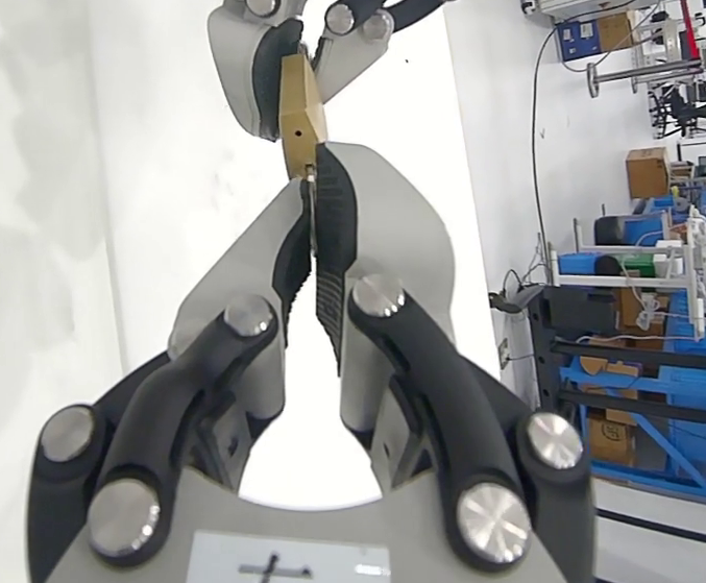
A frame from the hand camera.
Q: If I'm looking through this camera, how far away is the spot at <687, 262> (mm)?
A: Close to 2869 mm.
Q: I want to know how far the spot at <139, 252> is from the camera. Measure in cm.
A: Roughly 24.2 cm.
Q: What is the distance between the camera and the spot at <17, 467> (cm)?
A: Its depth is about 21.1 cm.
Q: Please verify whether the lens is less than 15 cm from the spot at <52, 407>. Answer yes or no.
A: no
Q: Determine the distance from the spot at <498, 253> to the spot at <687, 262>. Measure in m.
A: They're about 1.109 m apart.
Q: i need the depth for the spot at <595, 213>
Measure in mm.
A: The camera is 4303 mm from the spot at <595, 213>.
